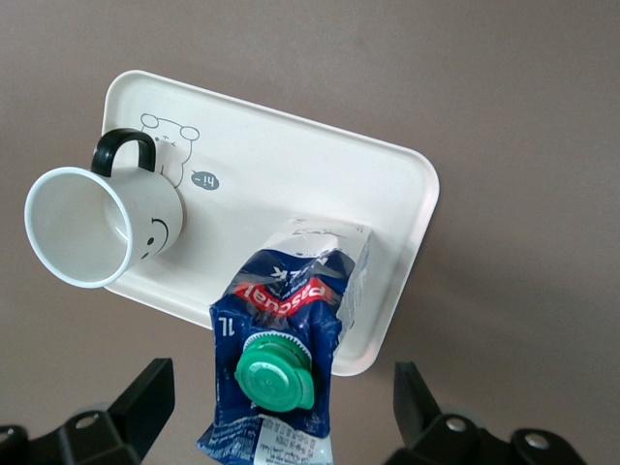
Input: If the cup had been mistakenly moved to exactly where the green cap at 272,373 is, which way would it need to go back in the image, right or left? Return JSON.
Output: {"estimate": "left"}
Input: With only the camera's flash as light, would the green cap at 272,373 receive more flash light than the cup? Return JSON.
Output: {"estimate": "yes"}
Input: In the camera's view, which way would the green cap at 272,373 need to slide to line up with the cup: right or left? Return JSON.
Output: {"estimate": "left"}
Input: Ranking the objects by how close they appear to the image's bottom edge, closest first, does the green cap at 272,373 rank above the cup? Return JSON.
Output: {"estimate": "yes"}
